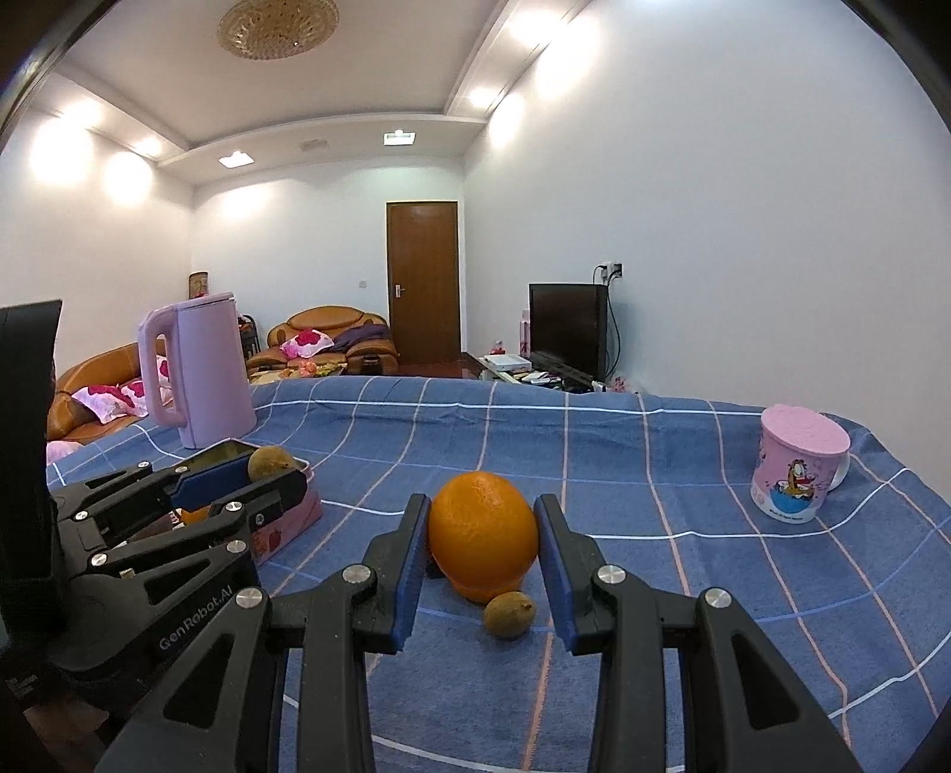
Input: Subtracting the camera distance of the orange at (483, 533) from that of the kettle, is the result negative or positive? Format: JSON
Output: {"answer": "positive"}
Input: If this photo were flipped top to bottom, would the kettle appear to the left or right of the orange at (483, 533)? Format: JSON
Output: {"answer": "left"}
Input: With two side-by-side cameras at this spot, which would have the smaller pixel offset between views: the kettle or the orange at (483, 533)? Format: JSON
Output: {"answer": "the kettle"}
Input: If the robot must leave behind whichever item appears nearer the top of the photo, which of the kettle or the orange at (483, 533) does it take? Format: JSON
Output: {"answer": "the orange"}
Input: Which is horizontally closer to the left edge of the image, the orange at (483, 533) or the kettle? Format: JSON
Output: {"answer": "the kettle"}
